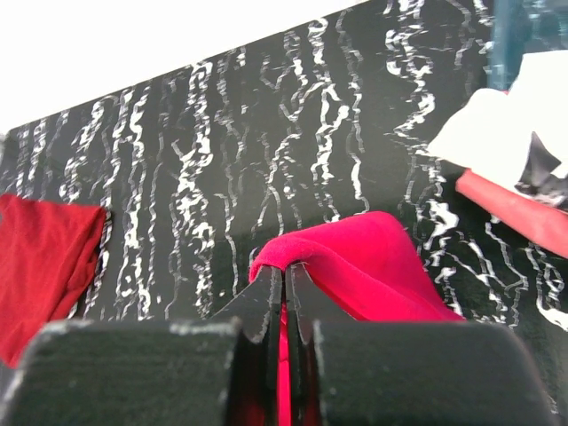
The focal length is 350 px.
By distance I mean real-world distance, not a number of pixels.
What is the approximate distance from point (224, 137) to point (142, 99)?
0.711ft

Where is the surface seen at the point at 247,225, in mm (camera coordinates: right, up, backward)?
(-55, -12, -474)

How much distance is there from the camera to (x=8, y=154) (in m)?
0.744

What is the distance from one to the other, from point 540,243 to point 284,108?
0.364m

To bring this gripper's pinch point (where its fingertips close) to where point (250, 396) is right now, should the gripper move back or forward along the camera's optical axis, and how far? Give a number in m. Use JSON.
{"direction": "back", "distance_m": 0.096}

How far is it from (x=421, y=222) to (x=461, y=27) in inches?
10.64

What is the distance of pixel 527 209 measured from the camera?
26.5cm

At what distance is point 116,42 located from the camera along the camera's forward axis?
56.4cm

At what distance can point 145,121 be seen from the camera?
61.5 cm

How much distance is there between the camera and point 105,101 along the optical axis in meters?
0.677

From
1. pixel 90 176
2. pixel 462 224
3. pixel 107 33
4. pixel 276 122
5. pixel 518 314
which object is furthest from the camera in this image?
pixel 90 176

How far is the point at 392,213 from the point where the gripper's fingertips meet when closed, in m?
0.288

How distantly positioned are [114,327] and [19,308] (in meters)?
0.667

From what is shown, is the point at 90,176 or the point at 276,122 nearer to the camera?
the point at 276,122

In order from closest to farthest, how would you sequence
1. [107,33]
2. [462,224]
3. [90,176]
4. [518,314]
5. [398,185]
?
[518,314], [462,224], [398,185], [107,33], [90,176]

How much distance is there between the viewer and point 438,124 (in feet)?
1.378

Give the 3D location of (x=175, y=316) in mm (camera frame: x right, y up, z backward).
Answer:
(-152, -135, -471)

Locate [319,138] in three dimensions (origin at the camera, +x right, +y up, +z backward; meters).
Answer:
(0.043, 0.106, -0.475)

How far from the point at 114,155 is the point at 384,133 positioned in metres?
0.468

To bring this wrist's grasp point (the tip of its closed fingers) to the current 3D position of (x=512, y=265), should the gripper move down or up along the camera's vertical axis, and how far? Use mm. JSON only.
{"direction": "down", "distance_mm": 30}

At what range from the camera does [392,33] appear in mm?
484

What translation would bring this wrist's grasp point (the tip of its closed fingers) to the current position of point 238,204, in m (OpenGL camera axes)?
(-0.067, 0.037, -0.340)

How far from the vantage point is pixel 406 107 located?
442mm

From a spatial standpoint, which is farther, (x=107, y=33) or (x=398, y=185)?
(x=107, y=33)

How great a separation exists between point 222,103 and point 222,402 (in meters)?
0.573

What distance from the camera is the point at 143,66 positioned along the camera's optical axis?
0.619m

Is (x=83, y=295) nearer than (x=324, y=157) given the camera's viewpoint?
No
